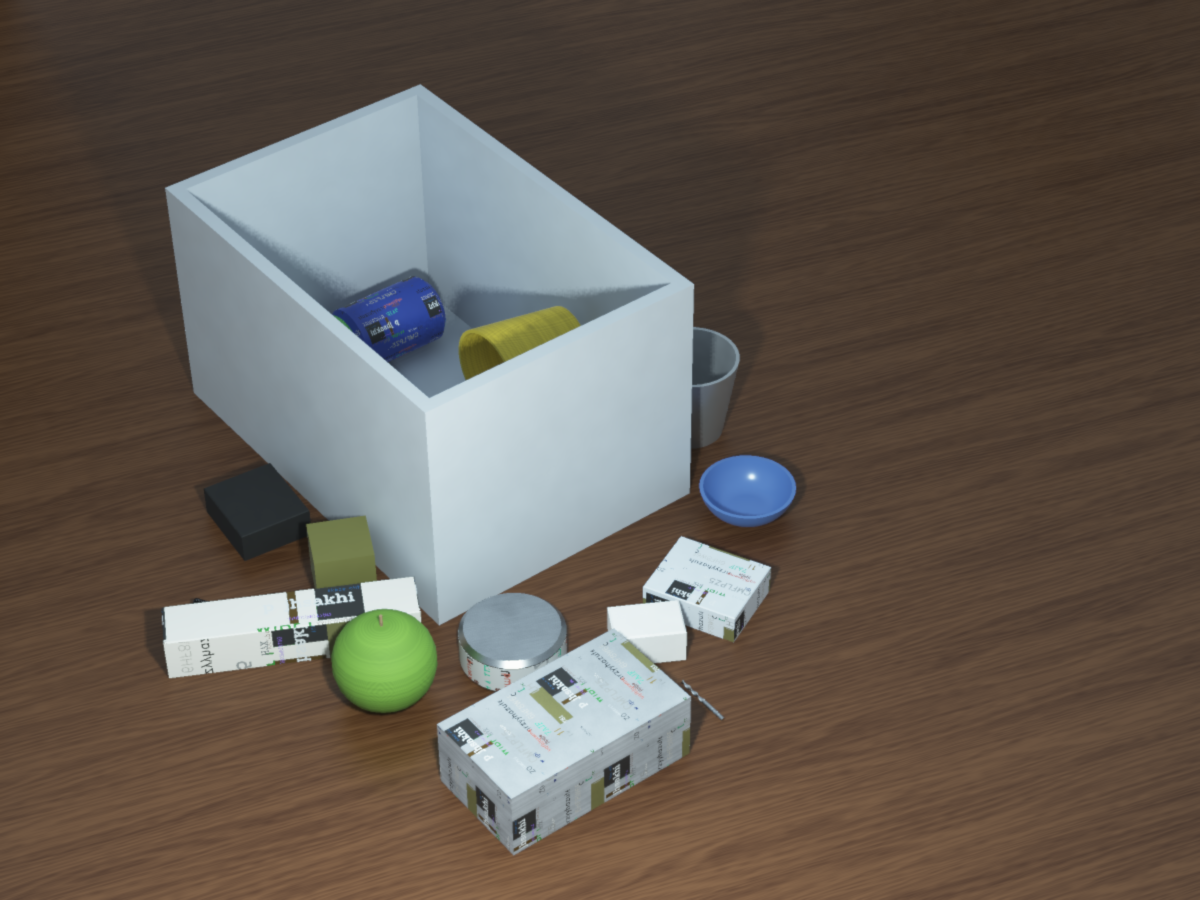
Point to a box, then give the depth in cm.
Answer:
(257,511), 211.9 cm

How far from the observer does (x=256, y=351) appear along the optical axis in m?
2.13

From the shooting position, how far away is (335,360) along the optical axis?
2006 millimetres

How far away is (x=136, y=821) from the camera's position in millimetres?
1896

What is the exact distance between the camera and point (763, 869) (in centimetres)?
185.6

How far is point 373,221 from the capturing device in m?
2.30

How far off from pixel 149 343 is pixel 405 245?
25.1 cm

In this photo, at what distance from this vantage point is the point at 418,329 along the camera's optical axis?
2.29 meters

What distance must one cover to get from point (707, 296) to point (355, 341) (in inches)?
19.87

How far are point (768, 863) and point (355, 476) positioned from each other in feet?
1.55

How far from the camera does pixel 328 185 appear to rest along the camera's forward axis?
7.350 ft

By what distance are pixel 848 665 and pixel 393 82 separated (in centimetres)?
95.8

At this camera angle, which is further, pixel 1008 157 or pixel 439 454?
pixel 1008 157

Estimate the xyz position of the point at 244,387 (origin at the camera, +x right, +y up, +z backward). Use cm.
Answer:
(-30.3, 5.3, -218.2)

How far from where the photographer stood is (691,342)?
2.07m

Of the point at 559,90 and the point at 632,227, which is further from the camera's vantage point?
the point at 559,90

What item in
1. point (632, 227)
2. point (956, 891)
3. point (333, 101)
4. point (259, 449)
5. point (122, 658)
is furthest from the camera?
point (333, 101)

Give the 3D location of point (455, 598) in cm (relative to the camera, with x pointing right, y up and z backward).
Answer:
(-11.6, -11.9, -204.9)
